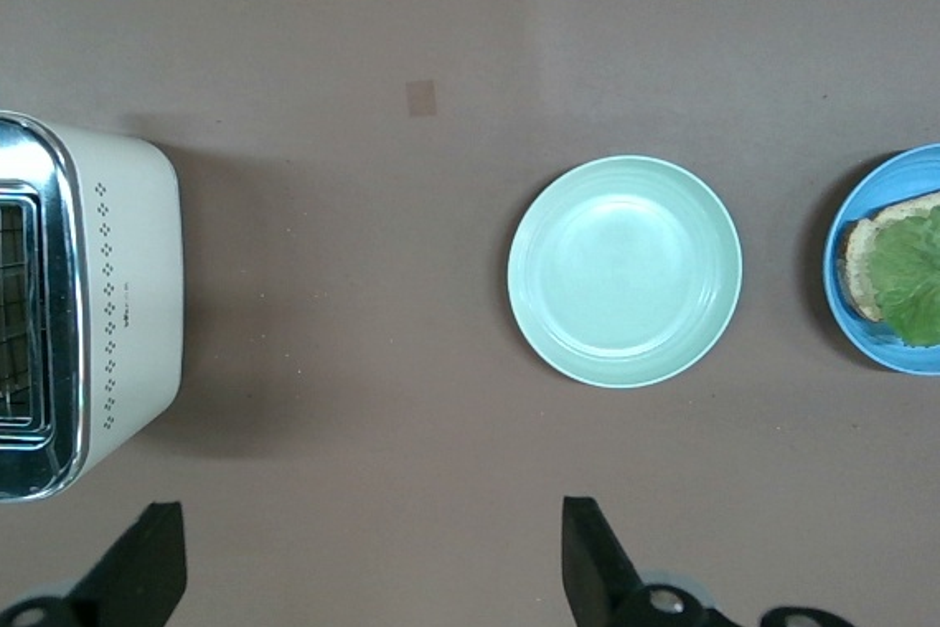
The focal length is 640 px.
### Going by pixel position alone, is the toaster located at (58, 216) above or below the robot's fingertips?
Above.

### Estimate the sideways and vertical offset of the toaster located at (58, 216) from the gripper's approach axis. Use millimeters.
Left 206 mm / up 76 mm.

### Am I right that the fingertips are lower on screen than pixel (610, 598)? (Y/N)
N.

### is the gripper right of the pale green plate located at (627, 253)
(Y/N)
N.

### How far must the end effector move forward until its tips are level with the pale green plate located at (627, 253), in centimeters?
Approx. 39.7 cm.

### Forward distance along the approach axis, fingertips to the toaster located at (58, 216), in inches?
Approx. 8.9 in.

